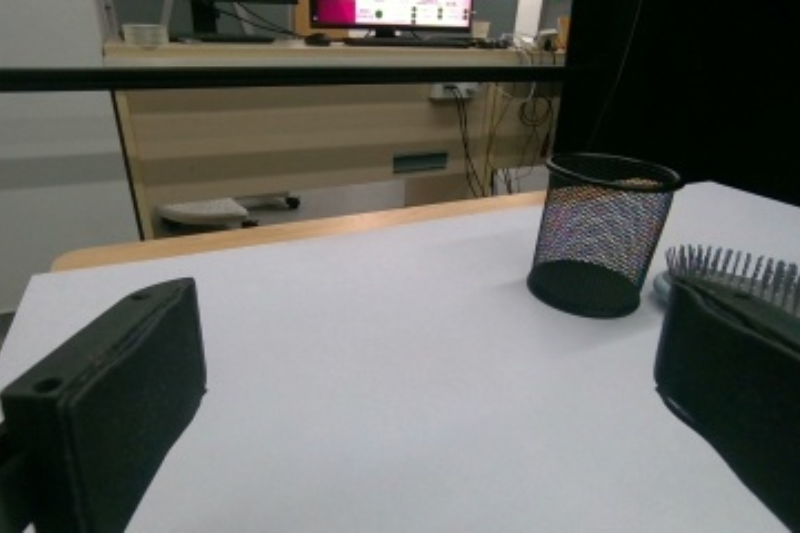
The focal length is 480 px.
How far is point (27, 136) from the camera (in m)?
1.160
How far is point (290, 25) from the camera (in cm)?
177.5
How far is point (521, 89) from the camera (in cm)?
168.8
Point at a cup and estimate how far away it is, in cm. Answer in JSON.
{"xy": [610, 194], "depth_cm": 30.3}
